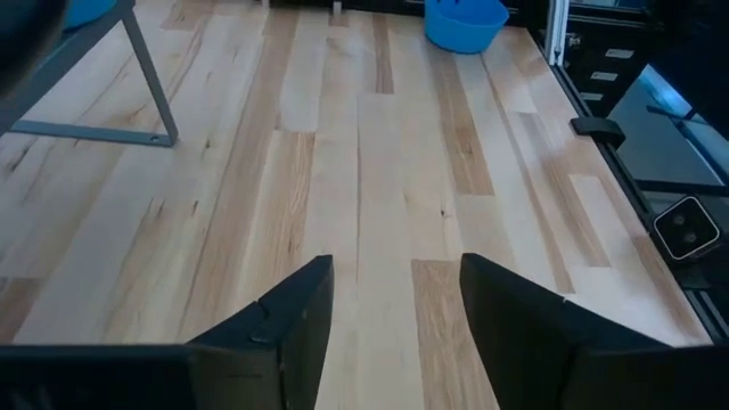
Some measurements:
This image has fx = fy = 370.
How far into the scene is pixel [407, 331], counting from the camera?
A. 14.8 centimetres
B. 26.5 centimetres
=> B.
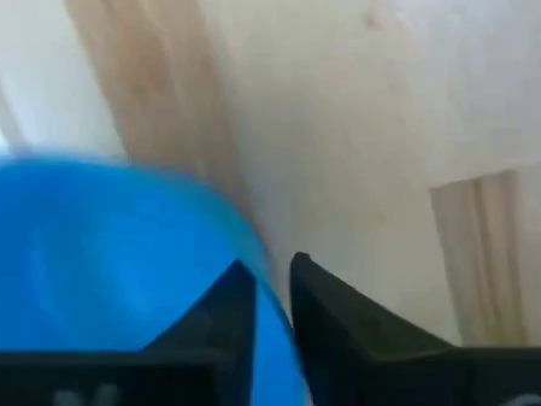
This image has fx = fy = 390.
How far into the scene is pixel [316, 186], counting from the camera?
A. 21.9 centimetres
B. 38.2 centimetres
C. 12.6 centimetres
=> C.
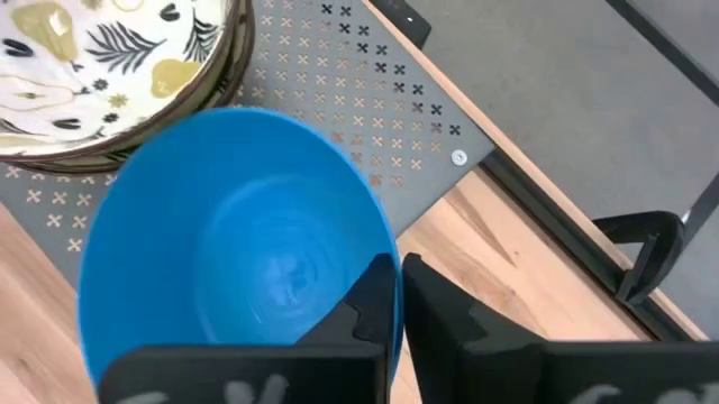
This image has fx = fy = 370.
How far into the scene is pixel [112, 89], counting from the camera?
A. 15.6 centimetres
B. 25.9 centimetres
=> A.
